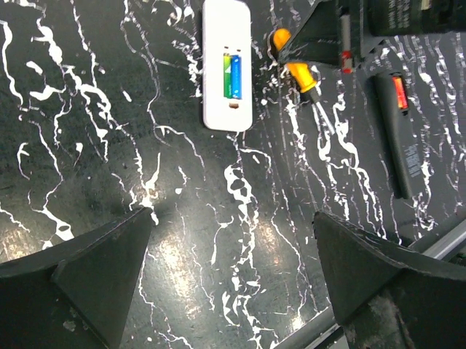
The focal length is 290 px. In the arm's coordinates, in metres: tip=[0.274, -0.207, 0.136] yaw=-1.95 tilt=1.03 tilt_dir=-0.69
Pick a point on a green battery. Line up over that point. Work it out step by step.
Green battery: pixel (227, 59)
Where the gripper would land: (168, 208)
Offset right in the image: about 0.045 m
Offset up in the image: about 0.143 m
Image right, in the arm's axes = (cos(yaw), sin(yaw)) = (cos(-1.95), sin(-1.95)) = (-0.370, -0.929)
Image up, in the arm's axes = (-sin(yaw), cos(yaw)) = (0.929, -0.370)
Move = offset right * image right + offset up * image up = 0.045 * (-0.370, -0.929) + 0.143 * (0.929, -0.370) = (0.116, -0.095) m
Goal = tip + move = (0.274, -0.207) + (0.116, -0.095) = (0.390, -0.302) m
Length of the move = sqrt(0.116^2 + (-0.095)^2) = 0.150 m
Lined up before the move (within 0.02 m)? 0.150 >= 0.02, so no
